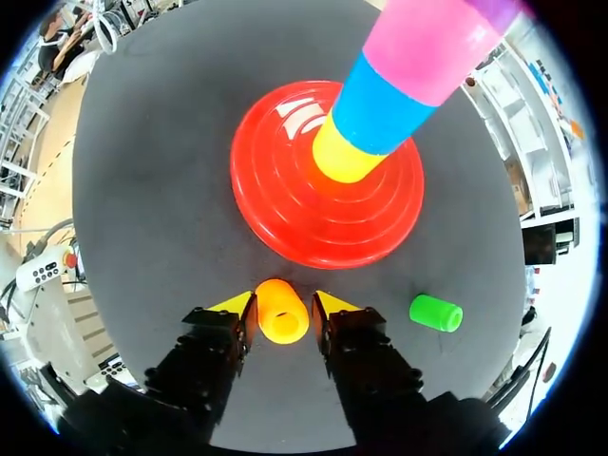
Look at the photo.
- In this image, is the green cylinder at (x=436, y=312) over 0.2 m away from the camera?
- No.
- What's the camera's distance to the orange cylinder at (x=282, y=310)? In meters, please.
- 0.098 m.
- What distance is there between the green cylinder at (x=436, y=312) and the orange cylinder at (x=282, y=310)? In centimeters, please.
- 13.3 cm.
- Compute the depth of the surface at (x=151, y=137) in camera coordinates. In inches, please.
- 6.0 in.
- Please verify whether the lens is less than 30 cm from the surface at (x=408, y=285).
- Yes.
